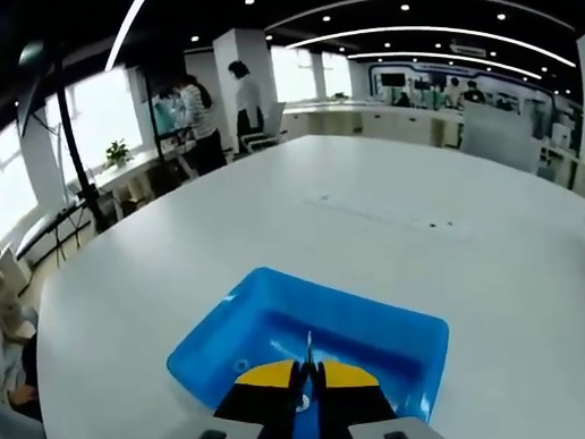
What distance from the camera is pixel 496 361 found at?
12.3 cm

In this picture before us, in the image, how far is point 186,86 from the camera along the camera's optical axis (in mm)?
1579

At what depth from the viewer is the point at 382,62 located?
5.046 m

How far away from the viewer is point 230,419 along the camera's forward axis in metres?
0.050

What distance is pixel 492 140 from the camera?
3.012 feet

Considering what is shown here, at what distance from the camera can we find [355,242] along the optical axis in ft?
1.014

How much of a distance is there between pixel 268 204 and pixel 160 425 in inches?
15.43

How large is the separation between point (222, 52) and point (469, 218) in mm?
3972

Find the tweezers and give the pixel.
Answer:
(308,348)

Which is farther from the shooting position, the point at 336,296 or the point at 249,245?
the point at 249,245

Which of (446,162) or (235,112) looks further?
(235,112)

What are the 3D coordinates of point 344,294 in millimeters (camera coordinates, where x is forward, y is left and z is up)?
(167, -38, -55)

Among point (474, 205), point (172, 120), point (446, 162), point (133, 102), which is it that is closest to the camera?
point (474, 205)

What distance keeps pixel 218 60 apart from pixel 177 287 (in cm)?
401.7

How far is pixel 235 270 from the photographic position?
11.62 inches

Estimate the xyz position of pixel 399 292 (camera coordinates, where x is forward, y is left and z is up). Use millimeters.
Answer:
(222, -111, -74)

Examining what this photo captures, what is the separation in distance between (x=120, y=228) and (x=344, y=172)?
57.9 cm

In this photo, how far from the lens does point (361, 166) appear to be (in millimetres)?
582
